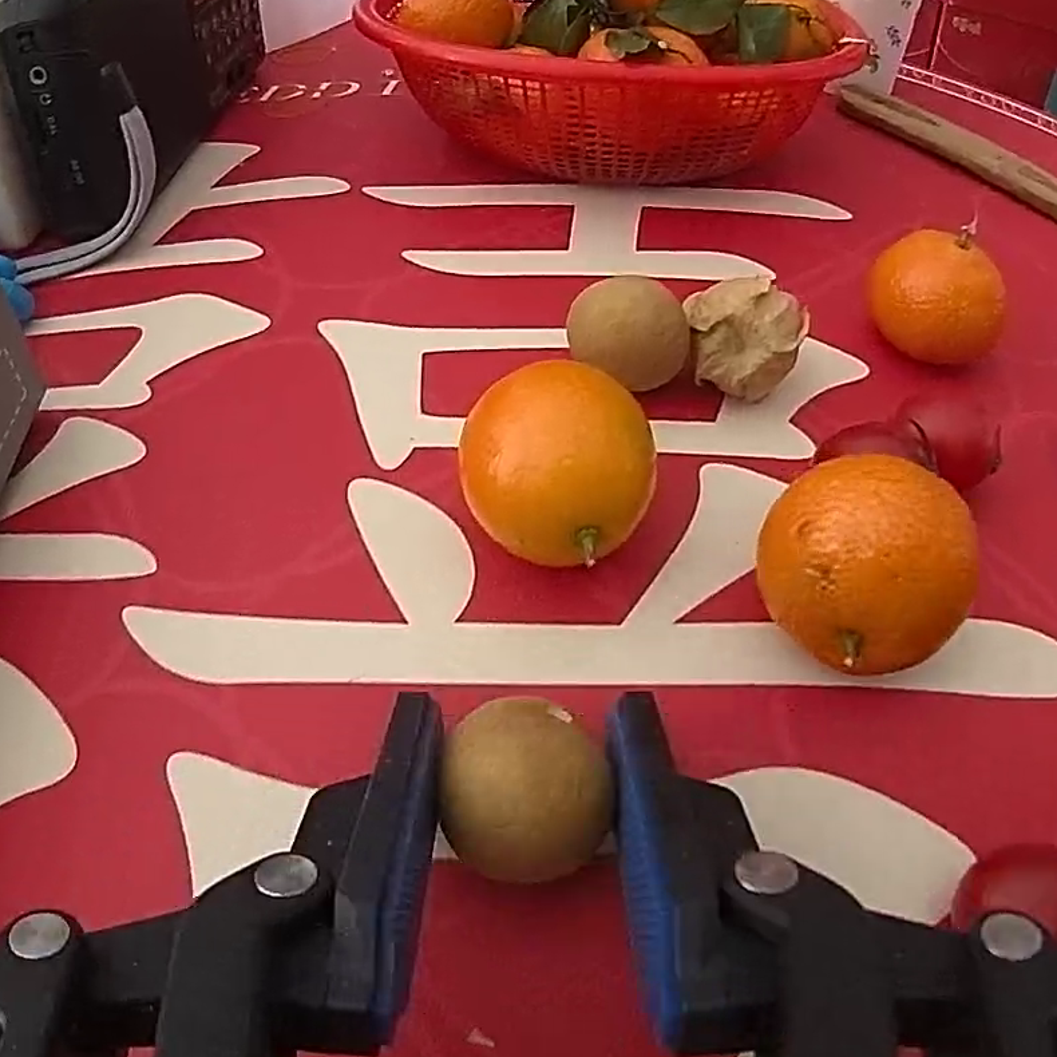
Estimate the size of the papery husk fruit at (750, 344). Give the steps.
Actual size ≈ 2.6 cm
Edges: (740, 279), (760, 399)
Size in pixels = sqrt((760 - 740)^2 + (399 - 279)^2) = 122 px
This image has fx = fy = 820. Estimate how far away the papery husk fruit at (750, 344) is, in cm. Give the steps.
Depth = focal length * actual size / size in pixels = 820 * 2.6 / 122 = 17.5 cm
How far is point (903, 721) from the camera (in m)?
0.131
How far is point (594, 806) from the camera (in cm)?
10.2
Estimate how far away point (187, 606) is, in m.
0.147
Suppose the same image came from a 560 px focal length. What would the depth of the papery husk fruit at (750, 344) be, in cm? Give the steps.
Depth = focal length * actual size / size in pixels = 560 * 2.6 / 122 = 11.9 cm
